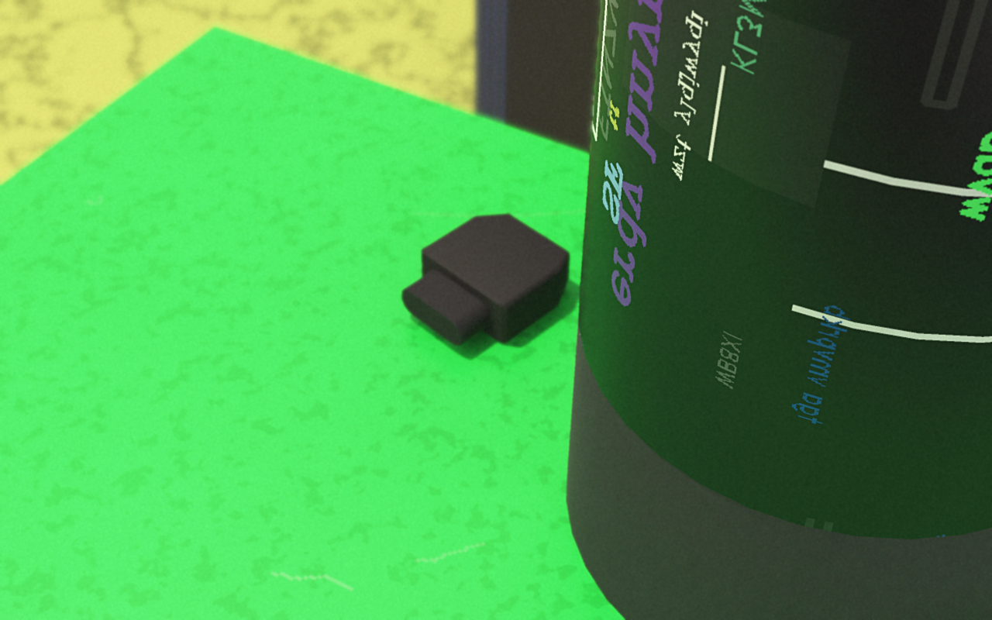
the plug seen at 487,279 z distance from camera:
24.4cm
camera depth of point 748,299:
14.9cm
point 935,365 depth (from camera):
14.6cm
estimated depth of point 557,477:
22.4cm
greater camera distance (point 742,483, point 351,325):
point 351,325
